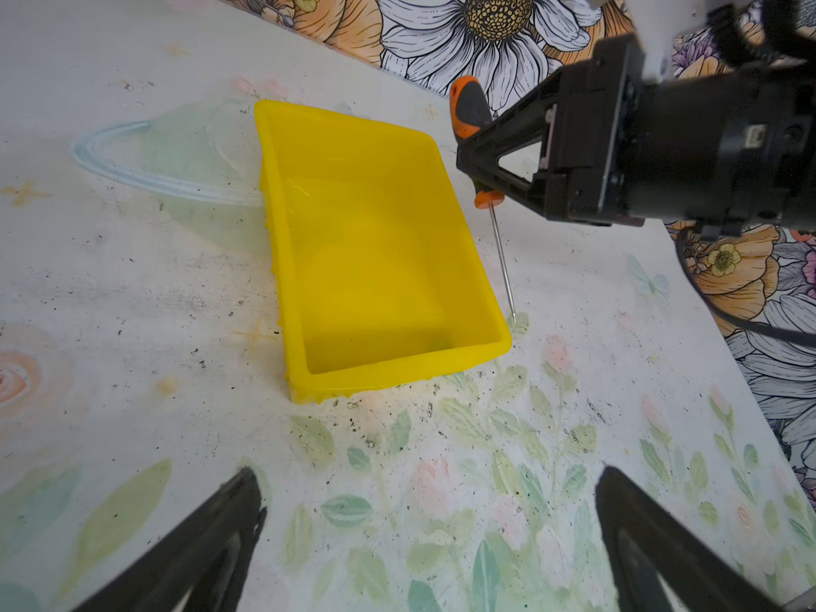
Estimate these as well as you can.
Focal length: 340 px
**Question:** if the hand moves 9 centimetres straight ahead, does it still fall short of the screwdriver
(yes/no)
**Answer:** Yes

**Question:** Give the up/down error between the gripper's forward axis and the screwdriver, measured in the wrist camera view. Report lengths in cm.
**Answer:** 8.5 centimetres up

